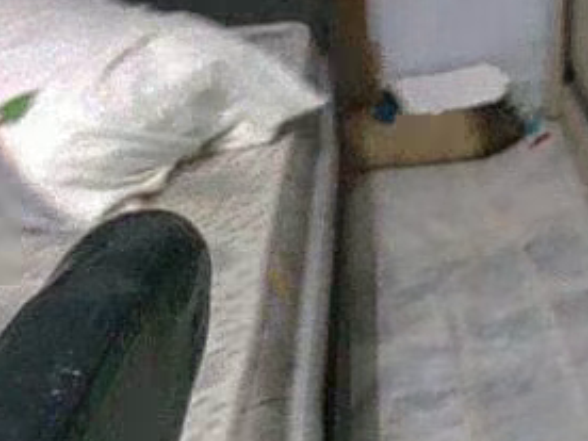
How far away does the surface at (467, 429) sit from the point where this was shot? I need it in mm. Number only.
1161
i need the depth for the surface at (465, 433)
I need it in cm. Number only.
115.8
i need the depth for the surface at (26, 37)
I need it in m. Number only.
1.014
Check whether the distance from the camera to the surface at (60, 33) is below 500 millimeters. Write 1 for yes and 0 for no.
0
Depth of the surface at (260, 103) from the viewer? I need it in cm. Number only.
104.6
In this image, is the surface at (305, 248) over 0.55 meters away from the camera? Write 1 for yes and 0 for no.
1
